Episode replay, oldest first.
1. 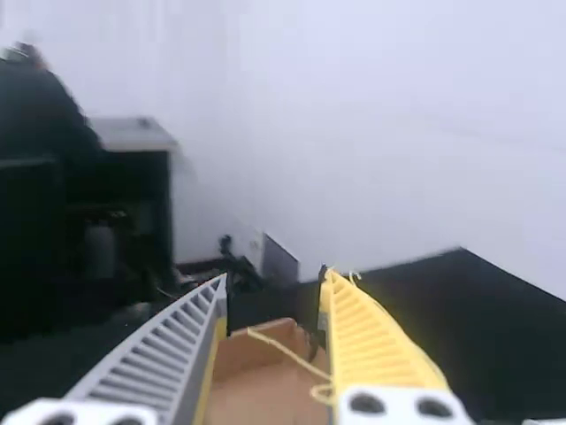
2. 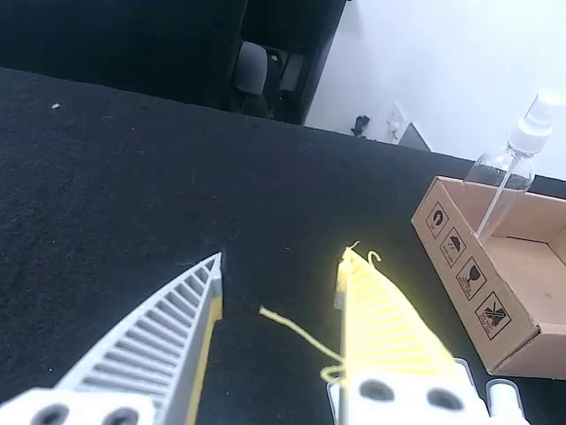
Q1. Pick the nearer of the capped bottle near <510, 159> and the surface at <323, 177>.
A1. capped bottle near <510, 159>

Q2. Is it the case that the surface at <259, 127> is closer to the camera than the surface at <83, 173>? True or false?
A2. false

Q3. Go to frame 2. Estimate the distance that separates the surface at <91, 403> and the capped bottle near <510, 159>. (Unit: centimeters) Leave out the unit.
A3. 30.9

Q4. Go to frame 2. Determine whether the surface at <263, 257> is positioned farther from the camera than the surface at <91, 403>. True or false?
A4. true

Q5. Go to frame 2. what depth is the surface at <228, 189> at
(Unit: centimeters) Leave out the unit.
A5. 34.3

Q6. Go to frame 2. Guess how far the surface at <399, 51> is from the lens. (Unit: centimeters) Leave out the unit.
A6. 147.6

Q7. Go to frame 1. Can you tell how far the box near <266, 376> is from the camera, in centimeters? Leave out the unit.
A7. 48.3

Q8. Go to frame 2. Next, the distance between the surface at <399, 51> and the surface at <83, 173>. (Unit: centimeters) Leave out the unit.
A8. 141.9

